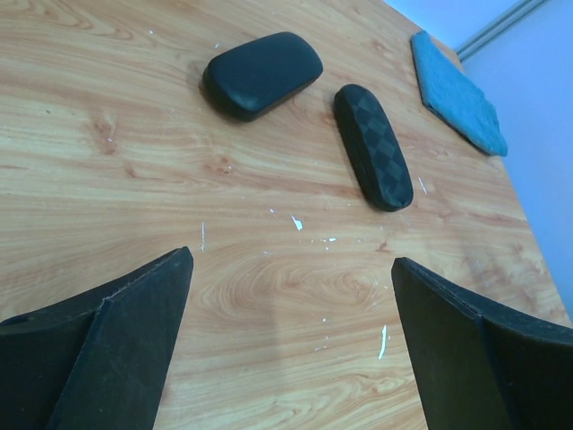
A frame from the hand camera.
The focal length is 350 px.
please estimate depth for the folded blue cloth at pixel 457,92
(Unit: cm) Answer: 67.7 centimetres
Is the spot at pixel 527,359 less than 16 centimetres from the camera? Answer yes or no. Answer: yes
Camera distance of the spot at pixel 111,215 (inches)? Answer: 8.7 inches
